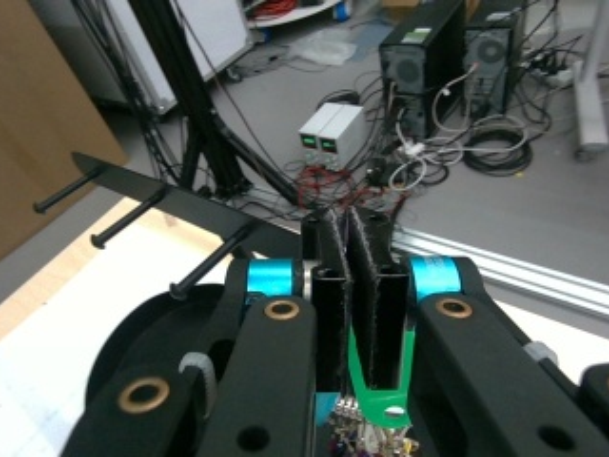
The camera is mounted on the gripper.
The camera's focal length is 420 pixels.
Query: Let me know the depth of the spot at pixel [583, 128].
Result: I'd estimate 1.3 m.
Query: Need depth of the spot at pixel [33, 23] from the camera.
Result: 1.5 m.
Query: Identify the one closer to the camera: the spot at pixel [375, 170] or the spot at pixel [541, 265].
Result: The spot at pixel [541, 265] is the nearer one.
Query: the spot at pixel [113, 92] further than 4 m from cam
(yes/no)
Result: No.
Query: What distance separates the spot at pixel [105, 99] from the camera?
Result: Depth: 2.2 m.
